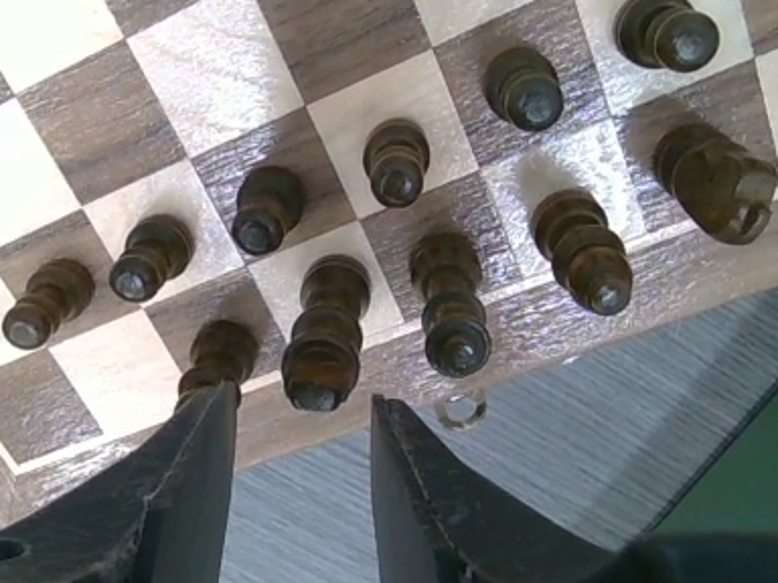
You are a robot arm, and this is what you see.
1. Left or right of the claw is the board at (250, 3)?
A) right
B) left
B
